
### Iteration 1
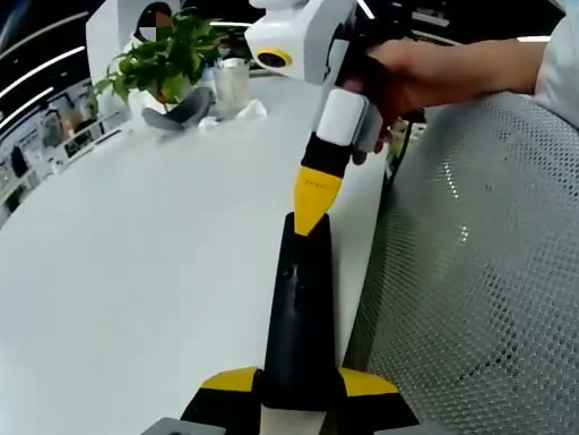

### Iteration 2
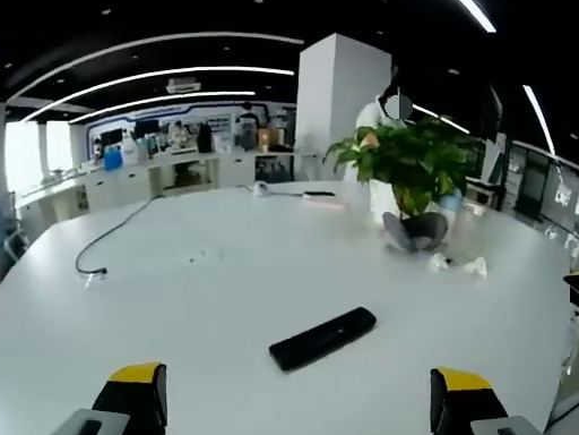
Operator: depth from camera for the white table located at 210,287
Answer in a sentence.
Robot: The camera is 37.2 centimeters from the white table located at 210,287.
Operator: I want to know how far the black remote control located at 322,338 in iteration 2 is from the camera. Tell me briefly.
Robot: Somewhere near 26.3 centimeters.
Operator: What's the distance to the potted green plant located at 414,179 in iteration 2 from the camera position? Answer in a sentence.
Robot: The camera is 50.5 centimeters from the potted green plant located at 414,179 in iteration 2.
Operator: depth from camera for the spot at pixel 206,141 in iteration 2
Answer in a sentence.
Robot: The depth is 321.9 centimeters.
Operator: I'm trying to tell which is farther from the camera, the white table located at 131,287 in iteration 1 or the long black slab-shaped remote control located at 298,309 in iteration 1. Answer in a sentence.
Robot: I think the white table.
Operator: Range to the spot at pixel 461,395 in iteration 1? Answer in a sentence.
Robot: I'd estimate 6.4 centimeters.
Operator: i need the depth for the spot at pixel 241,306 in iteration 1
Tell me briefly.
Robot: Roughly 14.9 centimeters.
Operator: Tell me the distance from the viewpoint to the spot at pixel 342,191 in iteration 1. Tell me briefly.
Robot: Looks like 24.4 centimeters.
